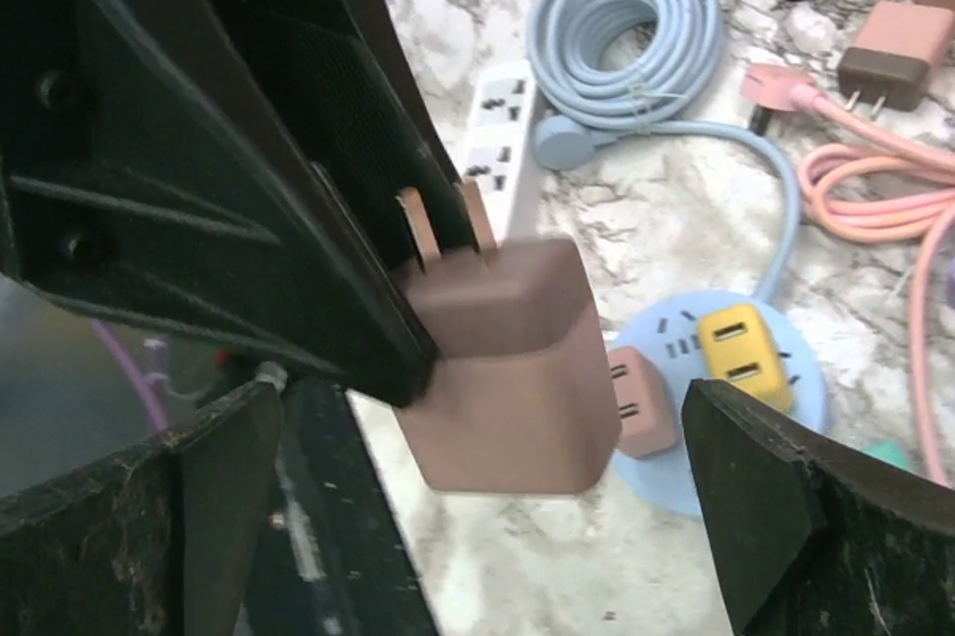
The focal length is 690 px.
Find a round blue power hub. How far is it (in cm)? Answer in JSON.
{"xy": [657, 333], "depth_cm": 34.4}
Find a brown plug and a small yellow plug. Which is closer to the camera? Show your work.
Brown plug: at (513, 425), depth ≈ 12.5 cm
Small yellow plug: at (741, 357), depth ≈ 27.4 cm
Compare the depths: 12.5 < 27.4
Closer to the camera: brown plug
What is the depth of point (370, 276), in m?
0.118
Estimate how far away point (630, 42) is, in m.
0.452
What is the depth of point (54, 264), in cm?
13.0
